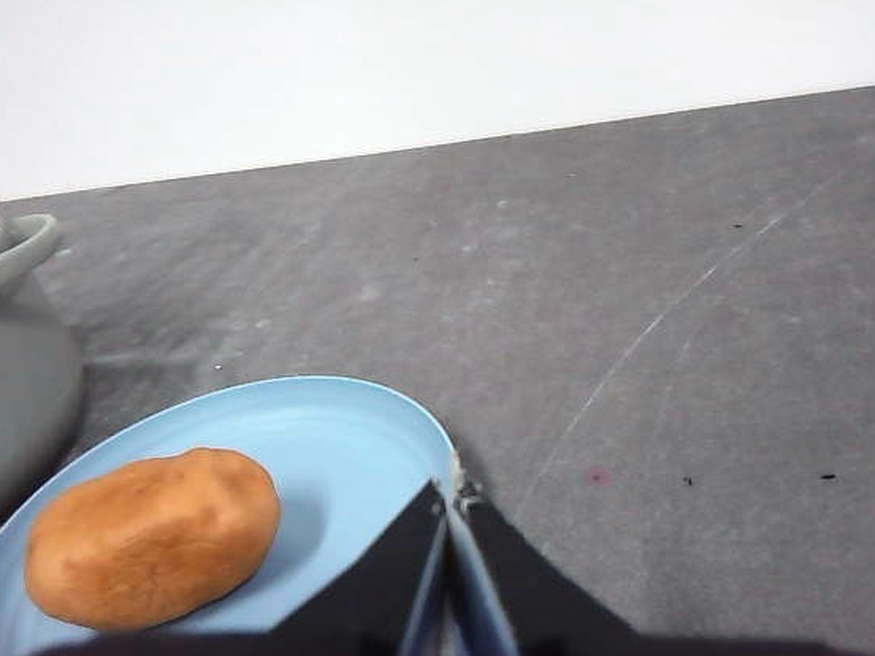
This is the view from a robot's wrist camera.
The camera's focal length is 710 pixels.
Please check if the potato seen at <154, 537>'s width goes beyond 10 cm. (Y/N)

N

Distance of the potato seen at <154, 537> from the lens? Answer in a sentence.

In camera coordinates, the potato seen at <154, 537> has a depth of 249 mm.

